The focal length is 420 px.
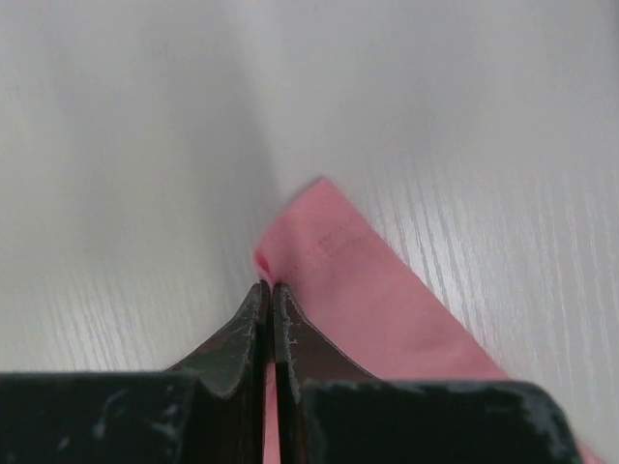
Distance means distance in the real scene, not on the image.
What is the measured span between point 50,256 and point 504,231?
163 mm

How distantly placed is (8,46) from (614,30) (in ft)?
0.673

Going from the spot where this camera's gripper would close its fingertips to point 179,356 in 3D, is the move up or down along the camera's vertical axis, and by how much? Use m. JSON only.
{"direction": "down", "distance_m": 0.025}

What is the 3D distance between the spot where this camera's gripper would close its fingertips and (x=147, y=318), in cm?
4.8

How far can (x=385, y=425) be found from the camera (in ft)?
0.105

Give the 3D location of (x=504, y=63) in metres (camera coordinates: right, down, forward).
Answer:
(0.065, -0.056, 0.143)

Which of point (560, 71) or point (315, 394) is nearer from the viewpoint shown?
point (315, 394)

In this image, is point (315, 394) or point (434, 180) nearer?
point (315, 394)

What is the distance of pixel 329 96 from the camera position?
14.3 centimetres

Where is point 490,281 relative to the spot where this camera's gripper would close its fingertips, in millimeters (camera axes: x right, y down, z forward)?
(77, -4, 3)

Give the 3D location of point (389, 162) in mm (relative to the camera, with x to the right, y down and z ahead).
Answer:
(27, -24, 146)

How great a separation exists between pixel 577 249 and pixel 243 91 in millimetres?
128

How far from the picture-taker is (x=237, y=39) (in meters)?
0.140

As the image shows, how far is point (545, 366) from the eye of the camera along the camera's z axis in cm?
15.5

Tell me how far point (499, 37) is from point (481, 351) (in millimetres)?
108

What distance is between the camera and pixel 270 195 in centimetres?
14.6

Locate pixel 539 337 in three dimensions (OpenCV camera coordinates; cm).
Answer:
(8.2, 3.8, 15.3)

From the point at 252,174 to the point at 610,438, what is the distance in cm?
16.2

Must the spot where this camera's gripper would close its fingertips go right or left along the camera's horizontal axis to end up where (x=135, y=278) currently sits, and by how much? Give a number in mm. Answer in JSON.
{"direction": "left", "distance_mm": 50}

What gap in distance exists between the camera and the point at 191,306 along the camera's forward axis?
15.0 centimetres

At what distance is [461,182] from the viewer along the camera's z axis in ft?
0.482

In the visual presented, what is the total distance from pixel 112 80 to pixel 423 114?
10.7 centimetres

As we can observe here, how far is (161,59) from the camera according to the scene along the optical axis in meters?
0.140

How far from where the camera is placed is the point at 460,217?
5.83 inches
